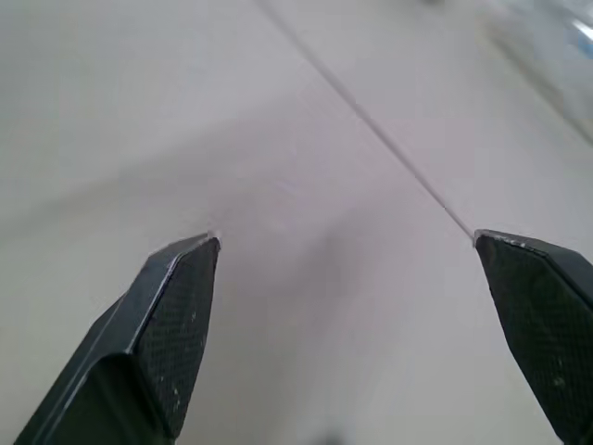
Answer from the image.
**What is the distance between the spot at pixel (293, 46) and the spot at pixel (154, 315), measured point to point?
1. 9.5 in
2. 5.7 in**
1

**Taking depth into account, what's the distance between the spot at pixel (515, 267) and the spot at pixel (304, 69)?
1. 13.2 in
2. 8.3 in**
2

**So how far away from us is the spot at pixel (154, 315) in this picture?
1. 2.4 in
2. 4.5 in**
1

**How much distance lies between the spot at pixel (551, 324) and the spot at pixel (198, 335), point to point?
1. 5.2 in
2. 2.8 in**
2

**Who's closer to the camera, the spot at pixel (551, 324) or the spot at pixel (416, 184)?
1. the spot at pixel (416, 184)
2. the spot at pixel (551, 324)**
2

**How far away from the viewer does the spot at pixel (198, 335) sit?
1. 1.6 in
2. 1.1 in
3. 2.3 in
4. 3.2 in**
4

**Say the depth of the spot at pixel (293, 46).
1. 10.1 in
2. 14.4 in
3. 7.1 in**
1

